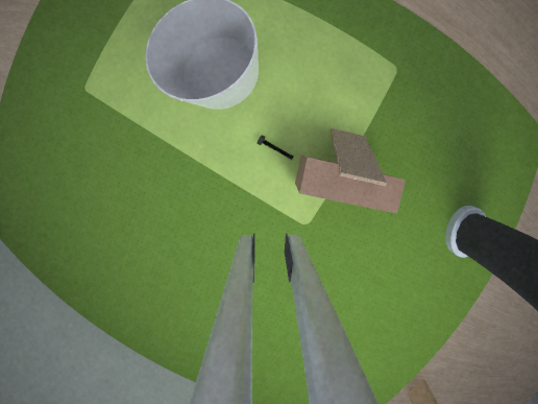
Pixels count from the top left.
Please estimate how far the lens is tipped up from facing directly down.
12 deg

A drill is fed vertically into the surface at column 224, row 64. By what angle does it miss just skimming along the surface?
90 deg

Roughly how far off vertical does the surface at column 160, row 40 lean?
3 deg

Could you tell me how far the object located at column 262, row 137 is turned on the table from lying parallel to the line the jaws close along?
29 deg

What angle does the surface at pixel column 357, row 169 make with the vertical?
27 deg

